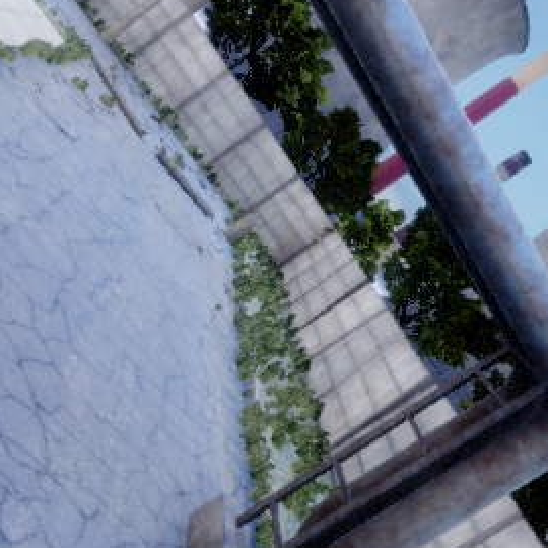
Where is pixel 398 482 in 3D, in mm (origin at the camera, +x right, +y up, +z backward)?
(1425, -2374, -7045)

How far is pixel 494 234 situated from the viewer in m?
6.11

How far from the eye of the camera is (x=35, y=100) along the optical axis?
48.8 feet

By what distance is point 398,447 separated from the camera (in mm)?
16316

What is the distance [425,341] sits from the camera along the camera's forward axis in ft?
93.3

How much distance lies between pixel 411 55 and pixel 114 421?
5.84 meters

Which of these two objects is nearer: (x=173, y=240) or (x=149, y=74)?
(x=173, y=240)

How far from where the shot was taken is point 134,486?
26.2 ft

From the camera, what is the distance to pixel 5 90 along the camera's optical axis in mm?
13473

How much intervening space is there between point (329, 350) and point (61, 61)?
1230 centimetres

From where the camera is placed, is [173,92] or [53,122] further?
[173,92]

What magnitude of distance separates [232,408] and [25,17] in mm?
12682

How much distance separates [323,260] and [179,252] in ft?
46.5

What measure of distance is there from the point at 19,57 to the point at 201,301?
6.87m

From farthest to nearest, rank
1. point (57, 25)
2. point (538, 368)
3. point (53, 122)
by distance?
point (57, 25) > point (53, 122) > point (538, 368)

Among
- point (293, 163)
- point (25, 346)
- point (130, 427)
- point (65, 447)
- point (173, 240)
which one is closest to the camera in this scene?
point (65, 447)

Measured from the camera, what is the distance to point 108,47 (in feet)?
97.6

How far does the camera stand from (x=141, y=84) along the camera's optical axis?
31.1 meters

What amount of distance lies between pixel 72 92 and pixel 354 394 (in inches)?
457

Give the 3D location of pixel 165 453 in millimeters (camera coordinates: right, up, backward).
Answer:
(-1543, -2639, -9297)

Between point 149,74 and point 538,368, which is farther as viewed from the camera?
point 149,74

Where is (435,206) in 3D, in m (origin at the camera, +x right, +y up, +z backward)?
(1.76, 0.70, -7.01)

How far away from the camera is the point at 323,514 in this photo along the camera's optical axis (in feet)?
26.8
